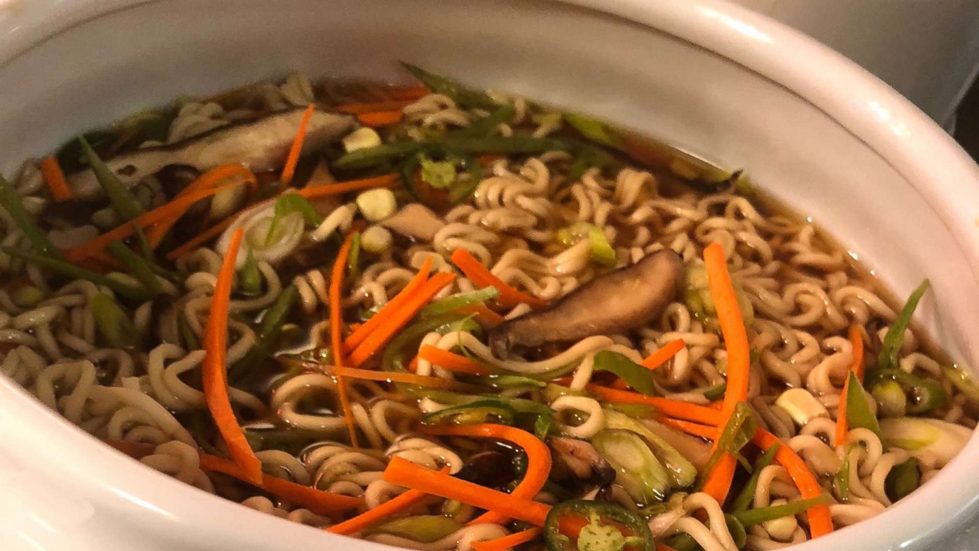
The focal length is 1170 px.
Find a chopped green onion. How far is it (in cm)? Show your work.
Location: (899, 330)
Edge pixels: (880, 368), (925, 280)
Size in pixels = sqrt((925 - 880)^2 + (368 - 280)^2) = 99 px
Actual size: about 2.5 cm
Distance from the camera = focal length * actual size / size in pixels = 1170 * 2.5 / 99 = 29.5 cm
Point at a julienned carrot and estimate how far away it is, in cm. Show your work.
Location: (265, 483)
Edge pixels: (103, 440), (360, 505)
Size in pixels = sqrt((360 - 103)^2 + (505 - 440)^2) = 265 px
Actual size: about 5.5 cm
Distance from the camera = focal length * actual size / size in pixels = 1170 * 5.5 / 265 = 24.3 cm
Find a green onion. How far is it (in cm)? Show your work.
Location: (451, 88)
Edge pixels: (401, 63), (495, 108)
Size in pixels = sqrt((495 - 401)^2 + (108 - 63)^2) = 104 px
Actual size: about 3.2 cm
Distance from the camera = focal length * actual size / size in pixels = 1170 * 3.2 / 104 = 36.0 cm
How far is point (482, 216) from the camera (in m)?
0.318
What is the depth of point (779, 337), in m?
0.297
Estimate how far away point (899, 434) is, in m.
0.272
